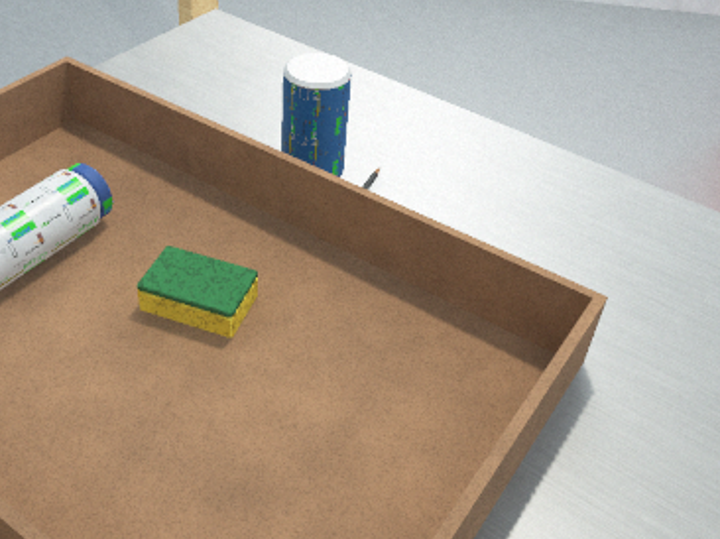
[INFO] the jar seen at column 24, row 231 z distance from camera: 70.0 cm
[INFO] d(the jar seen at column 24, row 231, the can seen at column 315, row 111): 28.8 cm
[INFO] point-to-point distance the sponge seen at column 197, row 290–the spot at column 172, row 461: 14.8 cm
